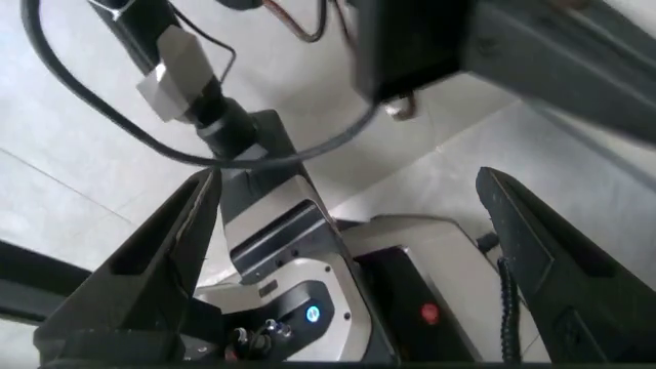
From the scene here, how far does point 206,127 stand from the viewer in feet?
1.85

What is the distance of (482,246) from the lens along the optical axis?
694 millimetres

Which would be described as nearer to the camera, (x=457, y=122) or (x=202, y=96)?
(x=202, y=96)

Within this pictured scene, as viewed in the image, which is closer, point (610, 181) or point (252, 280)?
point (252, 280)

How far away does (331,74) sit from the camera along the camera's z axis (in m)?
0.73

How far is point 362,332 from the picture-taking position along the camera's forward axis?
404 mm

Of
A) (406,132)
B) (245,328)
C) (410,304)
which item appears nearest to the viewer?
(245,328)

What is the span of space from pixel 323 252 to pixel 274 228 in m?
0.08

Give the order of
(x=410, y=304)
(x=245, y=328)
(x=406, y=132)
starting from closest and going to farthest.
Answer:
(x=245, y=328) < (x=410, y=304) < (x=406, y=132)

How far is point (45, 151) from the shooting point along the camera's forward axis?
658mm

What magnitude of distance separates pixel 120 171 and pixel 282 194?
0.44 meters

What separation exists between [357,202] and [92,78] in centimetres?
70.5

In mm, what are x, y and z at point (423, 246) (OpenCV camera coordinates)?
(200, 129, 684)

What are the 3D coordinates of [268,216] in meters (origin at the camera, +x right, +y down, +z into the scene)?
(-0.088, 0.052, 0.518)

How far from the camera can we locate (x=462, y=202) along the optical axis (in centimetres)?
85.0

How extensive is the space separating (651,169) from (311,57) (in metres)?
0.62

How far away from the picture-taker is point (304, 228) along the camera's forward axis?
1.647ft

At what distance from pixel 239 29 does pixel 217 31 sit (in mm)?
40

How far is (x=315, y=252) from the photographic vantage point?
49.0 centimetres

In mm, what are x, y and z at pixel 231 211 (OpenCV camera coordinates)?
(-161, 49, 575)

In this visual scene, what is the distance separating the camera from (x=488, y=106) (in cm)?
93.4

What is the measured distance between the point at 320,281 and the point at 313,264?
0.080 ft

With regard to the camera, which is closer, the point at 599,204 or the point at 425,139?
the point at 599,204
